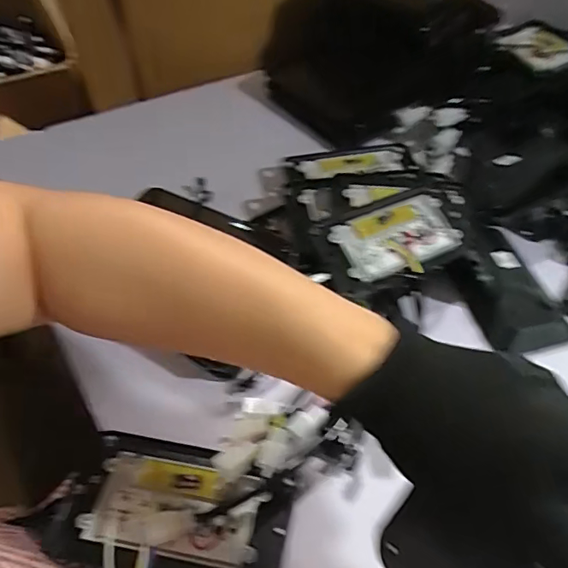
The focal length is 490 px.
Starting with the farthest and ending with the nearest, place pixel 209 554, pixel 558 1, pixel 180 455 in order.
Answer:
pixel 558 1 → pixel 180 455 → pixel 209 554

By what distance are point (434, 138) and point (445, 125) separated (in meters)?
0.020

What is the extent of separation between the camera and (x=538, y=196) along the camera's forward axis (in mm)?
513

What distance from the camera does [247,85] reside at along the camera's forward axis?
724 millimetres

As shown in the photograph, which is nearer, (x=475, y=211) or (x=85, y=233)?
(x=85, y=233)

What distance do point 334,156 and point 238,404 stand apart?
31.3cm

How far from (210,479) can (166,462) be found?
0.121ft

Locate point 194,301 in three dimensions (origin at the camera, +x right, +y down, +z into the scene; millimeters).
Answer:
(-44, 9, 254)

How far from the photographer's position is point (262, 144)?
0.735m

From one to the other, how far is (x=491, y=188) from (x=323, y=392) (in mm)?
411

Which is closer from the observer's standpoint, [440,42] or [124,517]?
[124,517]

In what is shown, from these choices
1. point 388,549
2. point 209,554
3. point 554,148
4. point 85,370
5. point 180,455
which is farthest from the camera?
point 554,148

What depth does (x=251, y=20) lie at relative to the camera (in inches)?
39.69

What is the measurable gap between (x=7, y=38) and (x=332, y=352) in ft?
6.093

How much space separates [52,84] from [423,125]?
1.059m

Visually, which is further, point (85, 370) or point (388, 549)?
point (85, 370)

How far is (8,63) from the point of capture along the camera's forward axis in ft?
5.048

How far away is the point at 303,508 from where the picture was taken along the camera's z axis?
342mm

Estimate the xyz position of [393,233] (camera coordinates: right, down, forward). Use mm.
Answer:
(107, -48, 465)

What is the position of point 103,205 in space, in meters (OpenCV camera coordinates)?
(-0.096, -0.042, 0.278)

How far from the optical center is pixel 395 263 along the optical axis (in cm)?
45.5

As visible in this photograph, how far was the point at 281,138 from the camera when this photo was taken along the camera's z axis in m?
0.712

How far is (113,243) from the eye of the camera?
26.8cm
